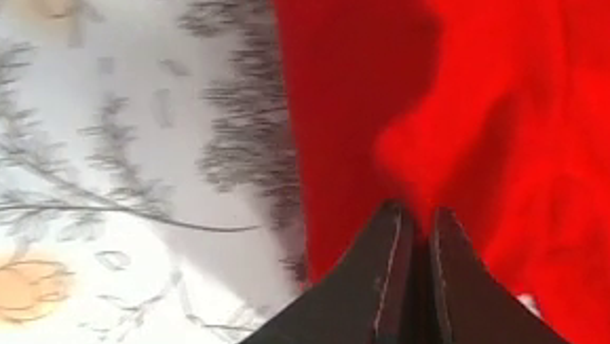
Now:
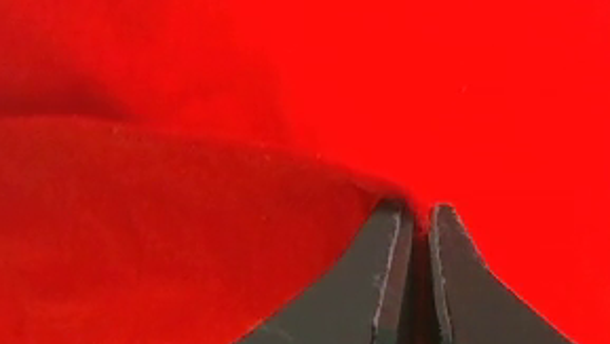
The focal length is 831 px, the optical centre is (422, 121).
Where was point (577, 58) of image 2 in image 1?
out of view
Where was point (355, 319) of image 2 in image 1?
on the gripper
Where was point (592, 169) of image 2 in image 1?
out of view
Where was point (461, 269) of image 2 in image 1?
on the gripper
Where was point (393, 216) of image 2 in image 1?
on the gripper
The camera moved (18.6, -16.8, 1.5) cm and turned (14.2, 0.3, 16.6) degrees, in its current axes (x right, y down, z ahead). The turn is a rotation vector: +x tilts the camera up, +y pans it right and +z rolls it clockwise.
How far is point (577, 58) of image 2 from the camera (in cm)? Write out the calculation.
In image 1: out of view, so can't triangulate
Depth ≈ 34.8 cm
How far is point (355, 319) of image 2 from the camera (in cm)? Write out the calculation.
In image 1: it moves with the camera, so can't triangulate
Depth ≈ 9.0 cm
